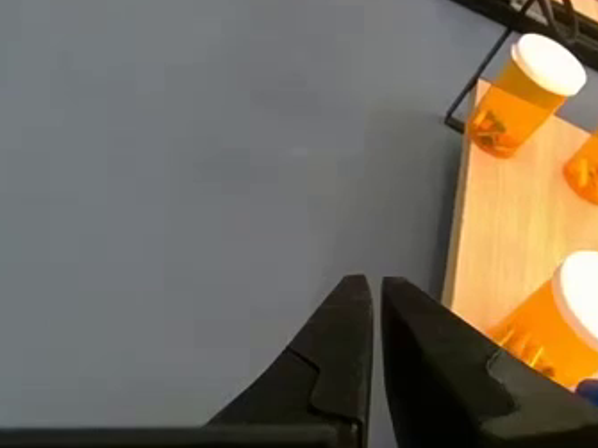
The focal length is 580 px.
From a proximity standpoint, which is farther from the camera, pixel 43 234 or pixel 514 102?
pixel 514 102

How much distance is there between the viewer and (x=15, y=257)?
10.75 inches

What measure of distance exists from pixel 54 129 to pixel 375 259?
0.192 m

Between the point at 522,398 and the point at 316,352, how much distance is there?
0.084 ft

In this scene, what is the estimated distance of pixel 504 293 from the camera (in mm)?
298

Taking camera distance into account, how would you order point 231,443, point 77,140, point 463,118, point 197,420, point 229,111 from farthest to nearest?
point 463,118 → point 229,111 → point 77,140 → point 197,420 → point 231,443

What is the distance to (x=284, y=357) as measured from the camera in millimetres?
75

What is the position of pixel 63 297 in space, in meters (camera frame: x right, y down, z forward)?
(-0.105, 0.033, 0.268)

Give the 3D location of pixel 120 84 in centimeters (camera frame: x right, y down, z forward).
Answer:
(-10.7, -8.4, 35.8)

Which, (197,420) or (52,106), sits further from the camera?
(52,106)

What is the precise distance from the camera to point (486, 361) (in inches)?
2.83

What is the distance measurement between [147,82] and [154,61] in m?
0.022

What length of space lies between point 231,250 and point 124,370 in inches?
3.37

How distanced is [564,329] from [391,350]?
0.481 ft

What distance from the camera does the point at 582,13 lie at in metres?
0.616

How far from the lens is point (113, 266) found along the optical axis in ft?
0.938

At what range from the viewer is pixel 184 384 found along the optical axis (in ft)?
0.848

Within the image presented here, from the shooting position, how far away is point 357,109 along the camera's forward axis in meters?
0.417

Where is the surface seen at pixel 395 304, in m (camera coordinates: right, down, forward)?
(0.015, 0.013, 0.093)

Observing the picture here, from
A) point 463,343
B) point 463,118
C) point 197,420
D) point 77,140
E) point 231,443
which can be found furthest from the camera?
point 463,118

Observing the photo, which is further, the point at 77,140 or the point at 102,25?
the point at 102,25

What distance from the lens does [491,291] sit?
0.295 meters

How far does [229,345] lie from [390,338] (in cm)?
19.4
